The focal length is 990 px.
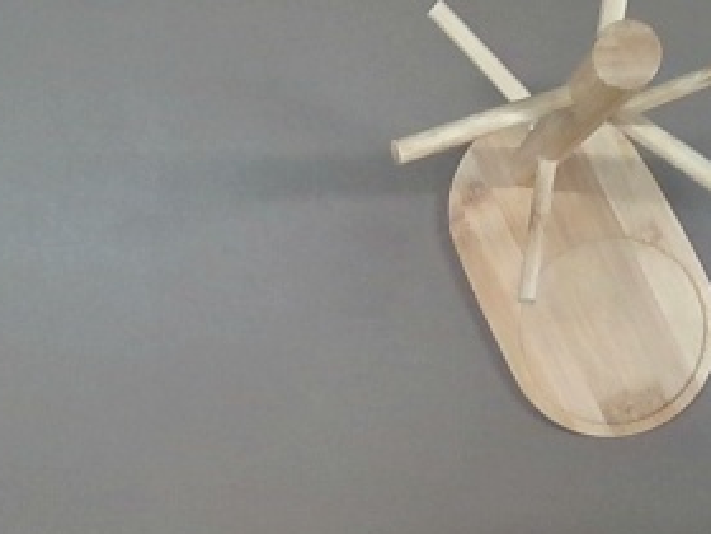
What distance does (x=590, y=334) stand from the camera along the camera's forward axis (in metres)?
0.63

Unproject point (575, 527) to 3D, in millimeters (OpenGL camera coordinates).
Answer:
(147, -173, -635)

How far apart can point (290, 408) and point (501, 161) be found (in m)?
0.21

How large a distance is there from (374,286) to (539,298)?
0.11m

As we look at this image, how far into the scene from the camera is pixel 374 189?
2.140ft

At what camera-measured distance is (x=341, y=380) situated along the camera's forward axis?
64.7 centimetres

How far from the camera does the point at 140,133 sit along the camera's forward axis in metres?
0.66

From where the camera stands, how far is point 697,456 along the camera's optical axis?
2.081 ft

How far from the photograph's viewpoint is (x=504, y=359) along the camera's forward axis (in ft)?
2.11

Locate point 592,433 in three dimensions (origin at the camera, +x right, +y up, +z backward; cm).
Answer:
(15.5, -10.8, -63.1)

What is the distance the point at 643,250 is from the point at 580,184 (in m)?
0.06

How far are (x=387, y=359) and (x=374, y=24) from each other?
21.4 centimetres

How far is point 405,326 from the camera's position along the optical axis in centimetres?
64.7

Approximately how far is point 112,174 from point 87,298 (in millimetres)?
83

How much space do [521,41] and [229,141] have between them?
197 mm

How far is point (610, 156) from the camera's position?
0.64 metres

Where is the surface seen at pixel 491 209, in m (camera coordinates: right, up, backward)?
(0.087, 0.035, -0.639)

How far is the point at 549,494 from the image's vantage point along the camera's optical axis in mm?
637
